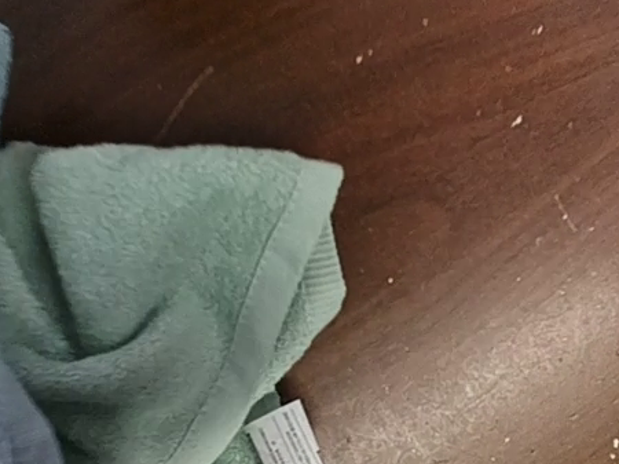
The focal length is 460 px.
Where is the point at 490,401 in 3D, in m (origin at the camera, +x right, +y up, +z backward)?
(0.075, -0.070, -0.173)

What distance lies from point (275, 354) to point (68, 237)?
70 millimetres

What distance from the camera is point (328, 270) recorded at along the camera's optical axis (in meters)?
0.15

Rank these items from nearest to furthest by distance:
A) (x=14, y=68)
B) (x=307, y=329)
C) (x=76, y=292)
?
(x=76, y=292)
(x=307, y=329)
(x=14, y=68)

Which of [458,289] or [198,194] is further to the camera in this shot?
[458,289]

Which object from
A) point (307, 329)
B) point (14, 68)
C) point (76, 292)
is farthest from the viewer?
point (14, 68)

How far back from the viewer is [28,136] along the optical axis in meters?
0.17

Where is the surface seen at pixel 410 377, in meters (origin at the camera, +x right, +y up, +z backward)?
(0.040, -0.057, -0.172)

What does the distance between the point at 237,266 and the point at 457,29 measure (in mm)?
135

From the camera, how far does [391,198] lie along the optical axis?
0.17 meters

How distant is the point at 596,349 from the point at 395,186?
0.387 feet

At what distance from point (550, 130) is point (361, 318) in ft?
0.37

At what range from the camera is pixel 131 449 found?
11.6 centimetres

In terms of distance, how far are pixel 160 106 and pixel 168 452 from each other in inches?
4.91

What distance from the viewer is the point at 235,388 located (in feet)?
0.42

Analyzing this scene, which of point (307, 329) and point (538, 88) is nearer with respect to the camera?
point (307, 329)

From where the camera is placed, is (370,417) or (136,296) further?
(370,417)

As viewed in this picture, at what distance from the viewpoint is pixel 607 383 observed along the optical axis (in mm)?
176

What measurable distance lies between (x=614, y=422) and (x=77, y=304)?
0.23 meters

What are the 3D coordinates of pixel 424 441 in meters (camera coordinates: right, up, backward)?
(0.047, -0.085, -0.172)

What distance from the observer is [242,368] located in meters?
0.13

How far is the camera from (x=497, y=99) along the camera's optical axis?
0.579 ft

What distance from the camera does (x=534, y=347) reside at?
174 millimetres
